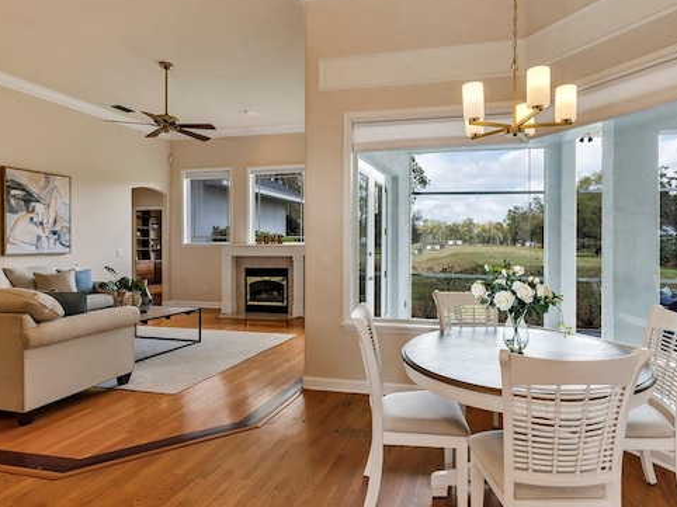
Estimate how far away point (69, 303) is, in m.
3.123
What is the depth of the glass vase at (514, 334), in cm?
214.1
